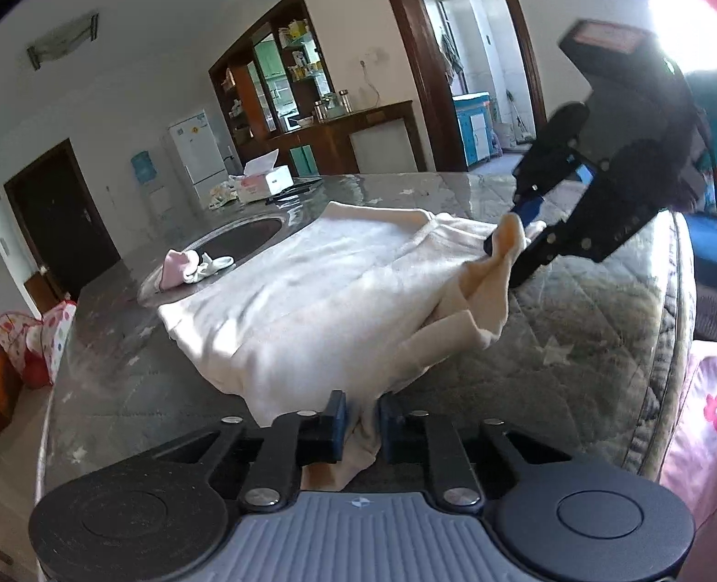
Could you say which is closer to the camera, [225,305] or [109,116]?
[225,305]

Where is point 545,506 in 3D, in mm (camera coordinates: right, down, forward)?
(36, 41, 49)

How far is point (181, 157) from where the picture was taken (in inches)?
134.48

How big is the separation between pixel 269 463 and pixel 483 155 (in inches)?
136.37

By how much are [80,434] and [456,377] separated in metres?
0.335

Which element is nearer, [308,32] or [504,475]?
[504,475]

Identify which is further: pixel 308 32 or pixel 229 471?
pixel 308 32

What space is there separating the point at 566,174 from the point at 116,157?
464.8cm

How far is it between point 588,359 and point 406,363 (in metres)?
0.107

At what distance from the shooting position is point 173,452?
69 mm

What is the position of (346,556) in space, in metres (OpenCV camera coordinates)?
(-0.002, 0.042, 0.042)

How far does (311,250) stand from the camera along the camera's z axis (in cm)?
37.5

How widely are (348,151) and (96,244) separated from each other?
3324mm

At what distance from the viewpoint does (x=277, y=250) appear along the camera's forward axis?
410mm

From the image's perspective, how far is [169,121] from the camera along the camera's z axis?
11.466 feet

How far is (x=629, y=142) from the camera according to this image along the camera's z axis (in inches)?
5.83

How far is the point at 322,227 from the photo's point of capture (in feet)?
1.446

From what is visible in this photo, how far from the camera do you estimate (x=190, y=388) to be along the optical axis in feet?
0.777

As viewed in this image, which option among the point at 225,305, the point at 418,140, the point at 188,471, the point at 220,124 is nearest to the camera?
the point at 188,471

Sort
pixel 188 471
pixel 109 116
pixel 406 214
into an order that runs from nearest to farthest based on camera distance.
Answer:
pixel 188 471, pixel 406 214, pixel 109 116

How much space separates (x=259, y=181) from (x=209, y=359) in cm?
60.6

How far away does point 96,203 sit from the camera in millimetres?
3223

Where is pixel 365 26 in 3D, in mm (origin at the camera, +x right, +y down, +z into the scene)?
(46, -1930, 1925)
